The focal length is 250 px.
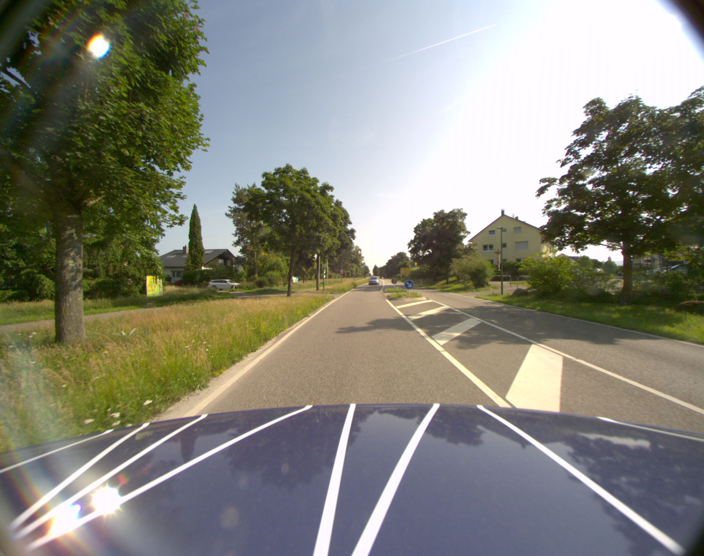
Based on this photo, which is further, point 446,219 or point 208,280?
point 208,280

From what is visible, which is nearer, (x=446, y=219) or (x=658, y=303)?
(x=658, y=303)

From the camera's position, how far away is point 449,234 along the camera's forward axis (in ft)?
94.9

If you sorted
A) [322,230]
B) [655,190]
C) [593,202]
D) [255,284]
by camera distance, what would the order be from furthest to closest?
[255,284]
[322,230]
[593,202]
[655,190]

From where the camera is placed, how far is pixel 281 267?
117 ft

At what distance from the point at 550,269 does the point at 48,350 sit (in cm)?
2022

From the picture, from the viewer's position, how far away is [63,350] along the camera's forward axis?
4.64 metres

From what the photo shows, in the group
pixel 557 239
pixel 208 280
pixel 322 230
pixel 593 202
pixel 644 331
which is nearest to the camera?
pixel 644 331

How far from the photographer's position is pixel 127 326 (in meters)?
6.83

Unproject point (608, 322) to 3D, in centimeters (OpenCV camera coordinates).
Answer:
(828, 136, 803)

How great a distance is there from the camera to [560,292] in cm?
1367

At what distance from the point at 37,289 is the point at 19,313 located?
4087 mm

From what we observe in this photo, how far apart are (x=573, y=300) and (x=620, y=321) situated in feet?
14.3

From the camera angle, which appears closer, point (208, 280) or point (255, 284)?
point (255, 284)

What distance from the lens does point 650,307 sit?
10089 millimetres

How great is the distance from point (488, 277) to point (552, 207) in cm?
1224

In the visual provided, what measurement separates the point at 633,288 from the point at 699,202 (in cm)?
452

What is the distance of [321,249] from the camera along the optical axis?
1655cm

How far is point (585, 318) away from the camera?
8645 mm

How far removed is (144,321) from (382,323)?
7216 mm

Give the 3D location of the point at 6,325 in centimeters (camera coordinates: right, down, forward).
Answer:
(-1148, 149, 817)

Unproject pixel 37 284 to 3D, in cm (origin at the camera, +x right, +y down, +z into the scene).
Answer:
(-1796, 22, 1405)

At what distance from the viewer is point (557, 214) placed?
10.5m
